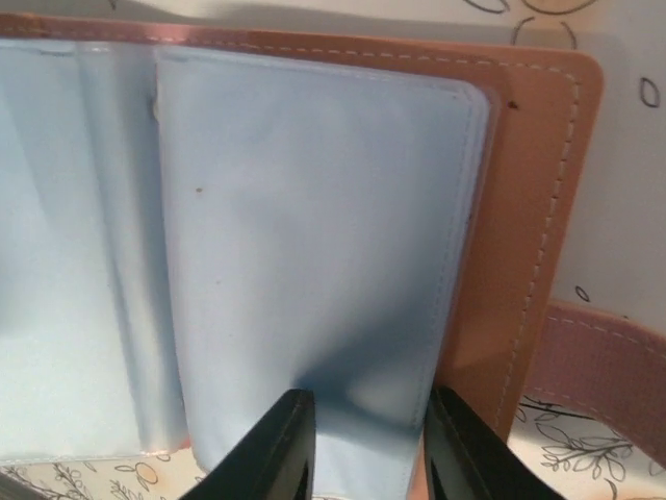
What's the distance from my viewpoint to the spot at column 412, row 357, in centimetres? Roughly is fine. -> 8 centimetres
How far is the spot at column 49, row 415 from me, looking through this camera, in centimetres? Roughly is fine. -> 11 centimetres
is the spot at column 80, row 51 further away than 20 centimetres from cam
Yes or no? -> no
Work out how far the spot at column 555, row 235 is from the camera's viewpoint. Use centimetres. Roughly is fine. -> 7 centimetres
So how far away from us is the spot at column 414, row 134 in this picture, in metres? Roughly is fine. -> 0.07 metres
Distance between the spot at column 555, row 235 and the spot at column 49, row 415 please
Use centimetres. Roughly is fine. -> 12 centimetres
